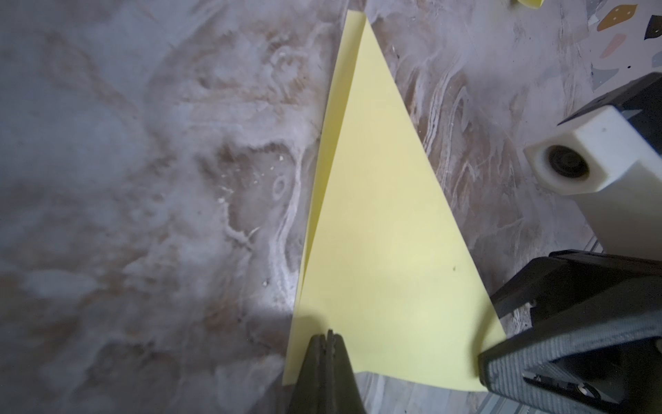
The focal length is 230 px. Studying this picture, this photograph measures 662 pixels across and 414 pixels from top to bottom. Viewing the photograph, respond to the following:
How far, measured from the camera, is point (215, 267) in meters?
0.077

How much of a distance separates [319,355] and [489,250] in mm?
162

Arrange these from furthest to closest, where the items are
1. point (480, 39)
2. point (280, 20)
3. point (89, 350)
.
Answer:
point (480, 39) → point (280, 20) → point (89, 350)

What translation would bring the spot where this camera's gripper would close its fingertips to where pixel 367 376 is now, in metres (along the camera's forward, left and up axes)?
(0.016, -0.019, -0.023)

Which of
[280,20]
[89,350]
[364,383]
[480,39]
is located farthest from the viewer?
[480,39]

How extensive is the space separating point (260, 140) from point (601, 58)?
0.624 metres

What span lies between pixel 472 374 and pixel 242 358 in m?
0.127

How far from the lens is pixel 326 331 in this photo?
0.098 meters

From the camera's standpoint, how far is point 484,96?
17.8 centimetres

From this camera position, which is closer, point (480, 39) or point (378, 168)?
point (378, 168)

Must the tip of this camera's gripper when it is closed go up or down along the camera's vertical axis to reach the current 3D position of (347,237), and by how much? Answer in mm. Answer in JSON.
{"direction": "up", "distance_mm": 40}

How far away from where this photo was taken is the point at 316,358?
0.079m

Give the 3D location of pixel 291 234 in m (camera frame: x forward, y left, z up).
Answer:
(0.091, 0.014, -0.008)

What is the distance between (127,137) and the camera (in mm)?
66

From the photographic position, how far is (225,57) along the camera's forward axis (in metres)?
0.079

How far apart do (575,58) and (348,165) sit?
0.427 m

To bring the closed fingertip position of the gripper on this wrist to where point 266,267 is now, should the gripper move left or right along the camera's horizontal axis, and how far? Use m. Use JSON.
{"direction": "left", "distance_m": 0.023}

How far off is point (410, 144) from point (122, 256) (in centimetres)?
12.0

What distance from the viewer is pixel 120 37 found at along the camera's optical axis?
0.065m

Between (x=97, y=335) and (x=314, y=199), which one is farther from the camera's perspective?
(x=314, y=199)

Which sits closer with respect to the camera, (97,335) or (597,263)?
(97,335)

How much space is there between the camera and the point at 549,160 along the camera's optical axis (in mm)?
128

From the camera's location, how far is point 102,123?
0.063 m

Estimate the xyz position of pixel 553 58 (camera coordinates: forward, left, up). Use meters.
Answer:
(0.265, -0.259, 0.165)

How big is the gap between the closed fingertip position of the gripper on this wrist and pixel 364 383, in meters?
0.035

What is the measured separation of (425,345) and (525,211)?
0.179 m

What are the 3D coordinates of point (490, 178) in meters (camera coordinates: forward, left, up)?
(0.180, -0.127, 0.025)
